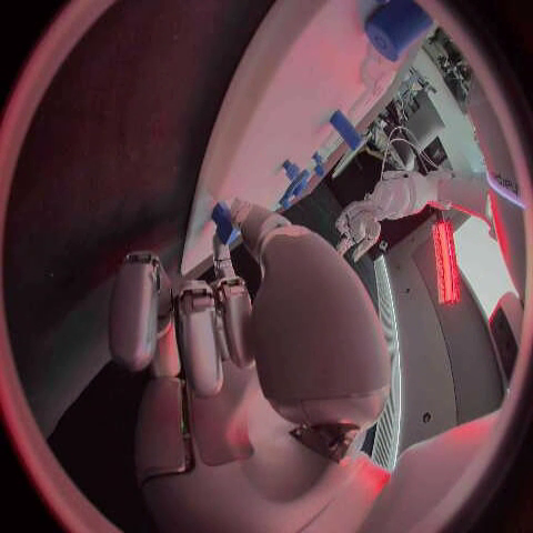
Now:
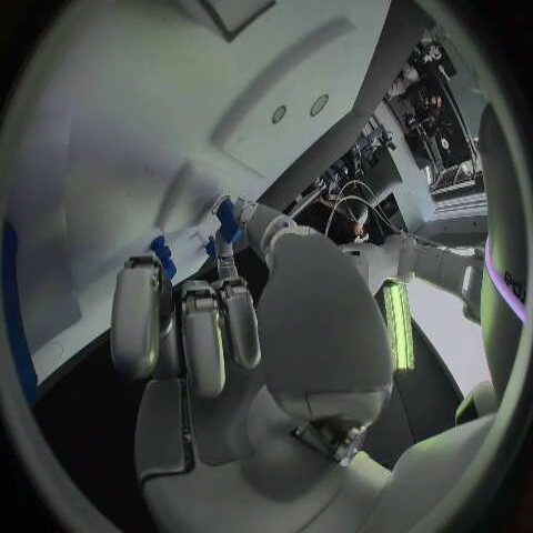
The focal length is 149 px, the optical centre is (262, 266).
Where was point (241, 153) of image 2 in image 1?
[354, 116]
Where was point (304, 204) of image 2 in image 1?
[351, 156]
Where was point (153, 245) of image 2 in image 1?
[315, 154]
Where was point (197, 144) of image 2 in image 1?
[346, 112]
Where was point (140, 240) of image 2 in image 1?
[315, 149]
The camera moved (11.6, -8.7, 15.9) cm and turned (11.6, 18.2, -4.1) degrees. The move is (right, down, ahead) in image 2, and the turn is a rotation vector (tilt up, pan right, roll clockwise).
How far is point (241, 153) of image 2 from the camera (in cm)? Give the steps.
Same point in image 1: (354, 116)
Lens distortion: too large to triangulate
Estimated depth ~ 9.5 cm
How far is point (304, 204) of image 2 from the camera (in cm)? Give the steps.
Same point in image 1: (351, 156)
Lens distortion: too large to triangulate
Estimated depth ~ 140.0 cm
